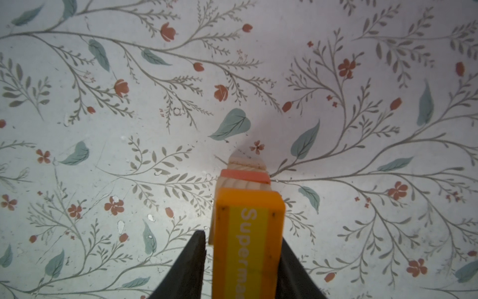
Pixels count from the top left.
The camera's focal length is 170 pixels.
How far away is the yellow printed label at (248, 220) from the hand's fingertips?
37 mm
